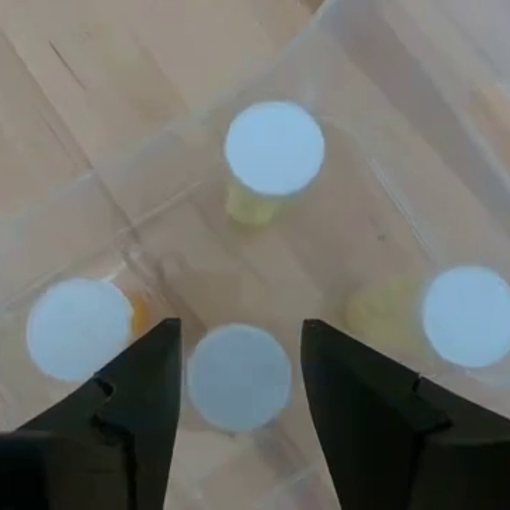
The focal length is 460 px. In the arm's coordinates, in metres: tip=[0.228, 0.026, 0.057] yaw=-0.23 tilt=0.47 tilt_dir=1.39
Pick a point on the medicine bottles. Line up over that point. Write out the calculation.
Medicine bottles: at (276, 149)
Going straight down, the gripper lands at: (251, 335)
Offset right in the image ≈ 0.007 m
Offset up in the image ≈ 0.046 m
Image right, in the arm's axes = (cos(yaw), sin(yaw)) = (cos(-0.23), sin(-0.23)) = (0.974, -0.228)
Image up, in the arm's axes = (-sin(yaw), cos(yaw)) = (0.228, 0.974)
Move = offset right × image right + offset up × image up = 0.007 × (0.974, -0.228) + 0.046 × (0.228, 0.974) = (0.017, 0.043) m
Target = tip + move = (0.228, 0.026) + (0.017, 0.043) = (0.245, 0.069) m
Distance to move = √(0.017² + 0.043²) = 0.046 m
Lined up before the move (within 0.02 m)? 0.046 ≥ 0.02, so no
